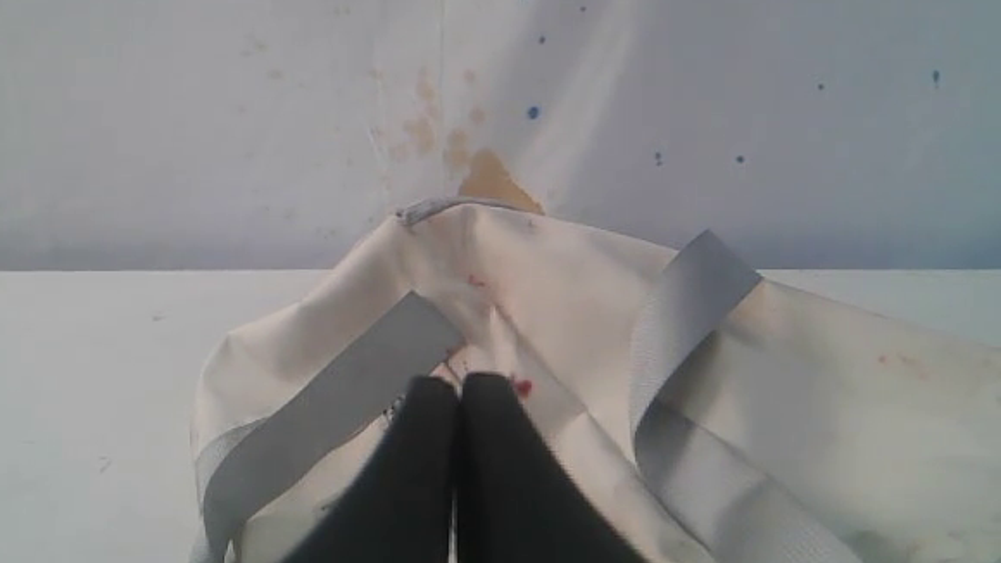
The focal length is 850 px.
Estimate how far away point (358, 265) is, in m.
0.475
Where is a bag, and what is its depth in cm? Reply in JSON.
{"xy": [791, 446], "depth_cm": 37.8}
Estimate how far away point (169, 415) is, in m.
0.561
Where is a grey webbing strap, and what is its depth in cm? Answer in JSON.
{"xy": [411, 337], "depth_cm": 45.8}
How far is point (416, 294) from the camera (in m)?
0.468
